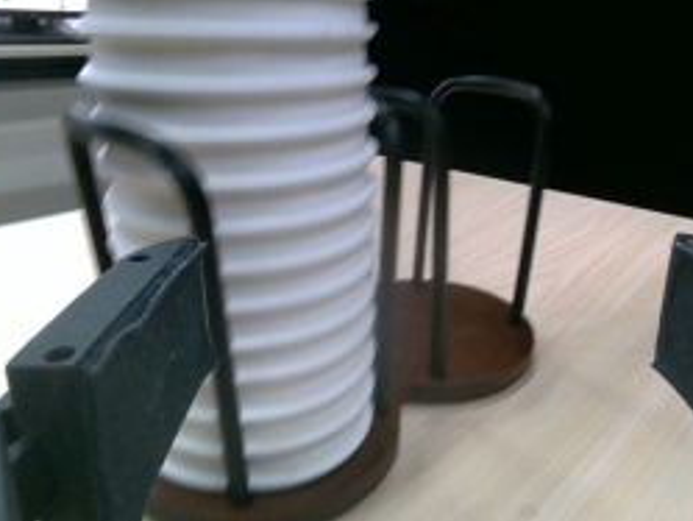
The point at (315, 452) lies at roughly 203 mm from the camera.
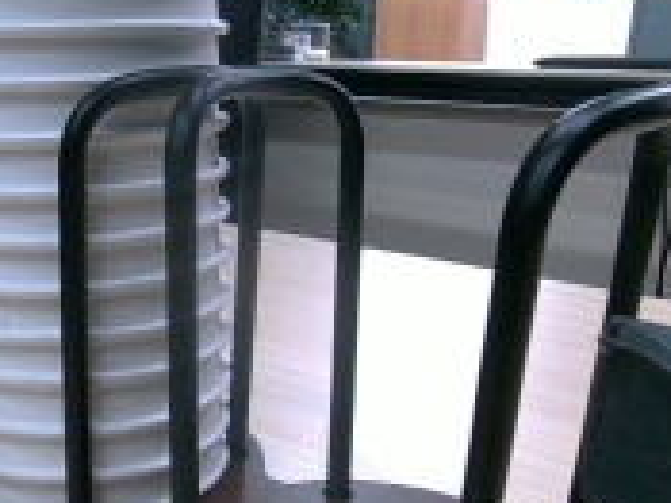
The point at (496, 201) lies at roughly 1577 mm from the camera.
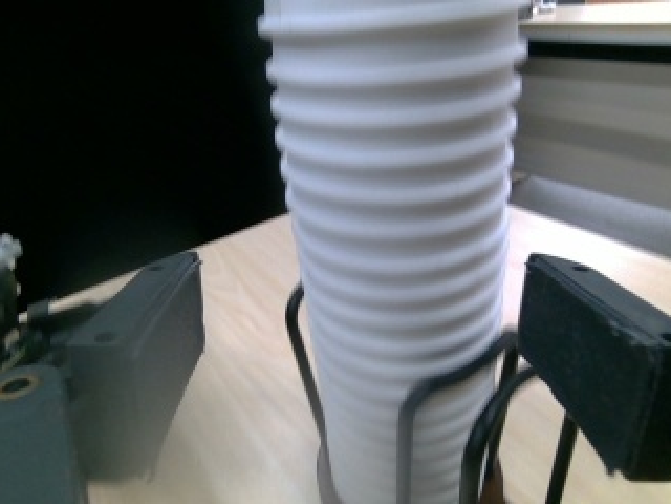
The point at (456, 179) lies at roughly 143 mm from the camera.
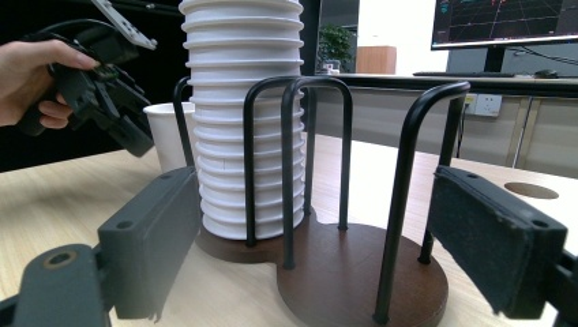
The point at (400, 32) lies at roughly 4018 mm from the camera.
